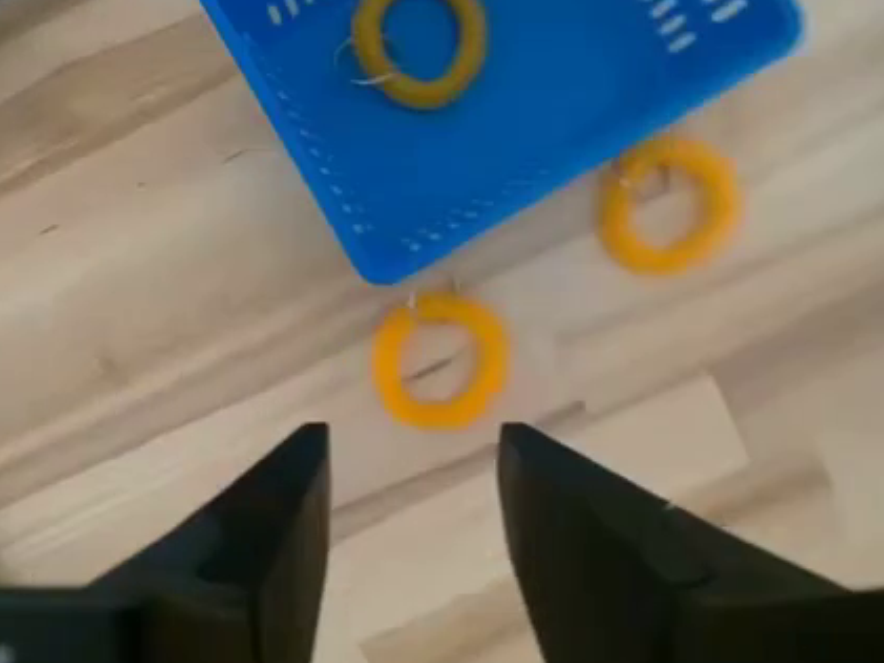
- fingertip distance (the orange spring keychain @ <439, 359>): 16cm.
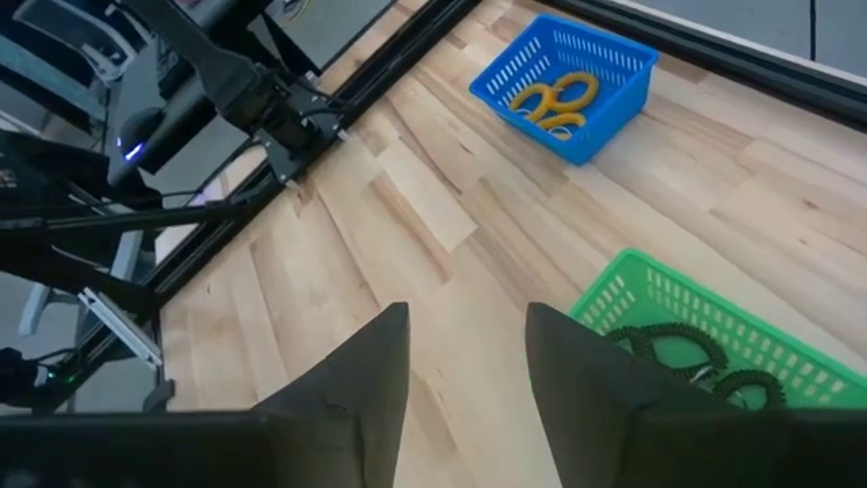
- fingertip distance (the blue basket @ <617, 61>): 40cm.
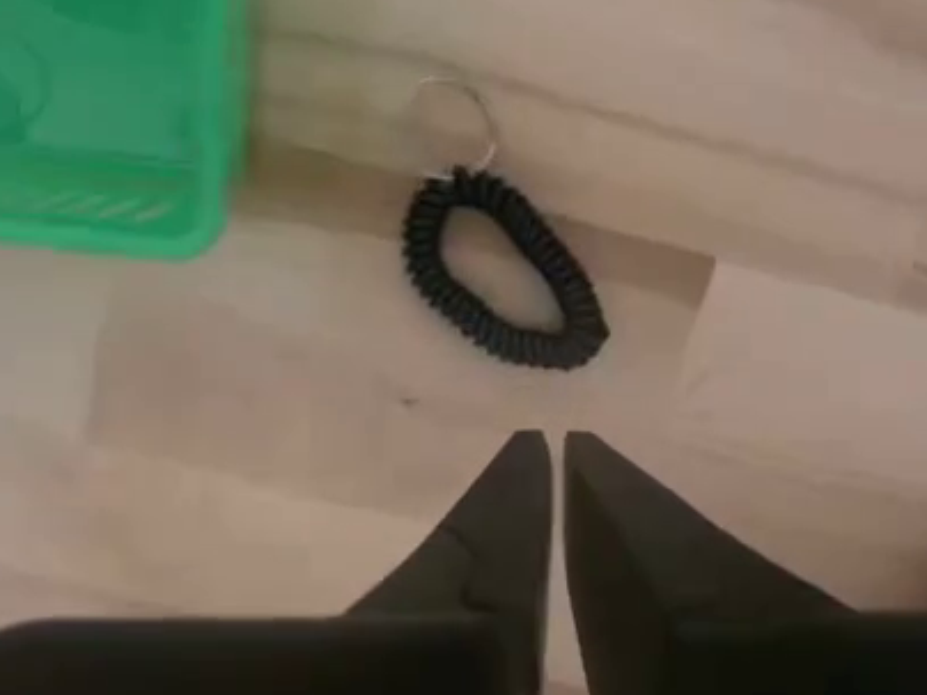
- fingertip distance (the black spring keychain @ <503, 267>): 9cm.
